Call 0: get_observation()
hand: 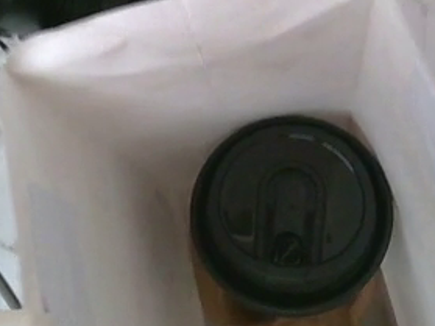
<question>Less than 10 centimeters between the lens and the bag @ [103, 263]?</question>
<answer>no</answer>
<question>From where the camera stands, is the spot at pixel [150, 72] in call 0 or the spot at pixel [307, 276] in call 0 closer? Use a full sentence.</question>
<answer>For the spot at pixel [150, 72] in call 0 versus the spot at pixel [307, 276] in call 0, closer to the camera is the spot at pixel [150, 72] in call 0.</answer>
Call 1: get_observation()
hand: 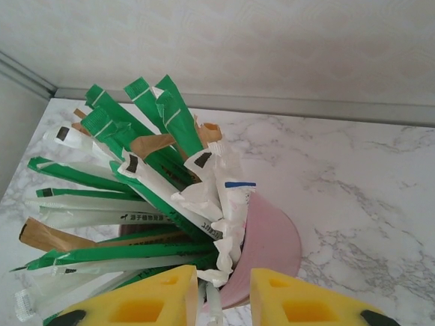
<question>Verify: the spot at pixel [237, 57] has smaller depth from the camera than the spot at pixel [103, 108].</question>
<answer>no</answer>
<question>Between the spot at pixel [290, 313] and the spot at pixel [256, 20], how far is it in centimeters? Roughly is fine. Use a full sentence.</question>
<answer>The spot at pixel [290, 313] lies at a distance from the spot at pixel [256, 20] of about 26 centimeters.</answer>
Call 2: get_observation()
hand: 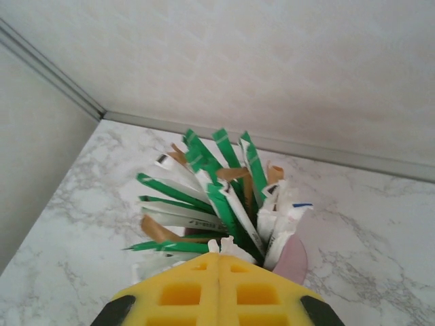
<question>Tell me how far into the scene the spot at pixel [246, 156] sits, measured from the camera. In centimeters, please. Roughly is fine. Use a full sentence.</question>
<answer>The spot at pixel [246, 156] has a depth from the camera of 20 centimeters.</answer>
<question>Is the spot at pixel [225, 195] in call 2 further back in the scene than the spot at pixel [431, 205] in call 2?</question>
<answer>no</answer>
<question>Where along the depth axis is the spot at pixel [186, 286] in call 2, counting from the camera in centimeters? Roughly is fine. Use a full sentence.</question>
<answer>The depth of the spot at pixel [186, 286] in call 2 is 7 centimeters.</answer>
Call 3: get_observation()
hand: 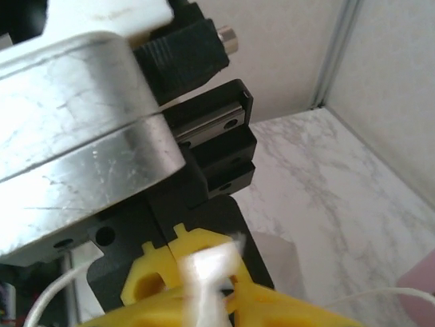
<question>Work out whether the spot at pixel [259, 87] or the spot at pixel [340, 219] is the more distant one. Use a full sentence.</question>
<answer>Of the spot at pixel [259, 87] and the spot at pixel [340, 219], the one farther from the camera is the spot at pixel [259, 87].</answer>
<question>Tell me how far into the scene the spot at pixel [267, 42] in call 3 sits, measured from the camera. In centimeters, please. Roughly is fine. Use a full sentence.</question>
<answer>From the lens, the spot at pixel [267, 42] in call 3 is about 75 centimeters away.</answer>
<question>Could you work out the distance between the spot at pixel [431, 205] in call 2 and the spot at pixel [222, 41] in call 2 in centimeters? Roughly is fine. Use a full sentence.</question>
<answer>The spot at pixel [222, 41] in call 2 lies at a distance from the spot at pixel [431, 205] in call 2 of about 32 centimeters.</answer>
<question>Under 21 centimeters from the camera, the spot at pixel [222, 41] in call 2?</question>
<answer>no</answer>
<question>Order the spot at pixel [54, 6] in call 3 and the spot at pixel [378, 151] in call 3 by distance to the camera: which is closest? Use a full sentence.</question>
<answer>Of the spot at pixel [54, 6] in call 3 and the spot at pixel [378, 151] in call 3, the lower depth value goes to the spot at pixel [54, 6] in call 3.</answer>
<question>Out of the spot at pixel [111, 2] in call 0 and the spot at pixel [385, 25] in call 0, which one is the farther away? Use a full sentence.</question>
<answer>Out of the spot at pixel [111, 2] in call 0 and the spot at pixel [385, 25] in call 0, the one further from the camera is the spot at pixel [111, 2] in call 0.</answer>
